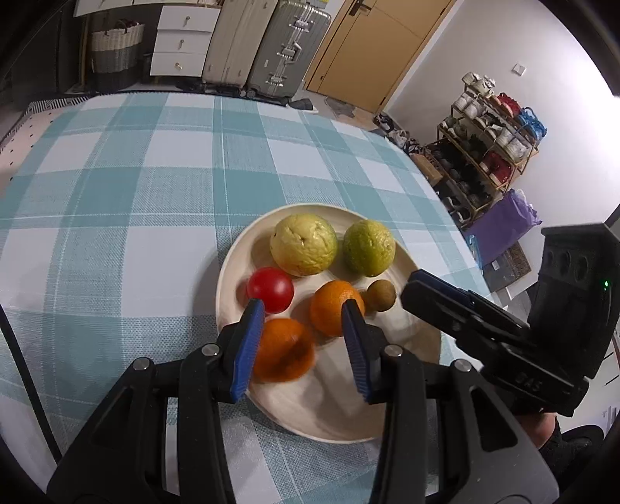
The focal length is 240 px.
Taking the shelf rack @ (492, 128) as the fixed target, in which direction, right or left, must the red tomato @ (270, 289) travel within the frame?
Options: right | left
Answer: right
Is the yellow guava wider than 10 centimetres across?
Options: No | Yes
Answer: No
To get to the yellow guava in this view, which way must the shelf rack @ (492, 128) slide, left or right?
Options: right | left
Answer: left
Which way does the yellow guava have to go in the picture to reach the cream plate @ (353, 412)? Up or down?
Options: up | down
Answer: down
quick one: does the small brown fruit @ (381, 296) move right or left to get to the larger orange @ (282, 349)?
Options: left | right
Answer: left
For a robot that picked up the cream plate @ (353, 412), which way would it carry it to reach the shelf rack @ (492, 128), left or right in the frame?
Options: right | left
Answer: right
